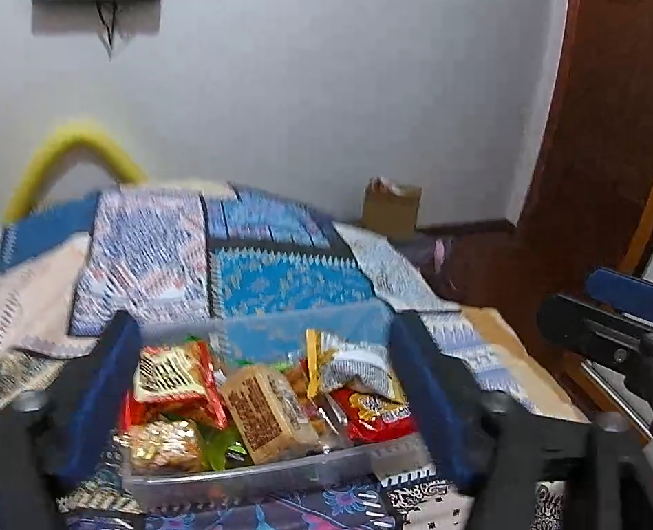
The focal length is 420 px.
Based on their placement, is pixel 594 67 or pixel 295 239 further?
pixel 594 67

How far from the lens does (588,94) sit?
5.276 ft

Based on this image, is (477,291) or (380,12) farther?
(477,291)

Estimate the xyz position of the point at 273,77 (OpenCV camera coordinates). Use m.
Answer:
(-0.167, -0.623, 1.302)

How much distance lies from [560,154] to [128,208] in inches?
79.01

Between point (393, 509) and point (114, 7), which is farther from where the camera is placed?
point (114, 7)

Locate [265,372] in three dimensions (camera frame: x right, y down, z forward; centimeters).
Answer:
(-4.4, 8.2, 31.1)

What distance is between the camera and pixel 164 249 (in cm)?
53.2

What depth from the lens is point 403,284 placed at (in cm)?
64.6

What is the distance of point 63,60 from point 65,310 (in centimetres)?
100.2

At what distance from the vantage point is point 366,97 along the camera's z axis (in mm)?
1489

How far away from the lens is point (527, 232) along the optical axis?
213.0cm

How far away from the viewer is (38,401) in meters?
0.07

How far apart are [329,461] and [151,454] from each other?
5.09 inches

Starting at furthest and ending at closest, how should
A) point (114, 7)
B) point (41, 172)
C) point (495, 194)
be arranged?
point (495, 194) > point (41, 172) > point (114, 7)

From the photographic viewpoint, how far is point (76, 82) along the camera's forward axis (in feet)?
3.40

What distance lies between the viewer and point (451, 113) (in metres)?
1.70

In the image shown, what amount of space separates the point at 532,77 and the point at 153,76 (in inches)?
69.31

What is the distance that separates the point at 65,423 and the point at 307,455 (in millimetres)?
256

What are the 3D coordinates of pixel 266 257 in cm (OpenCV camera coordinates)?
(-8.2, -1.0, 58.2)

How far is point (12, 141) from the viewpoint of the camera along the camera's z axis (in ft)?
3.38

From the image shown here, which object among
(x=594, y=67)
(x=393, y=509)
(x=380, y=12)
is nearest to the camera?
(x=393, y=509)

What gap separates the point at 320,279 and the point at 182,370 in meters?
0.30
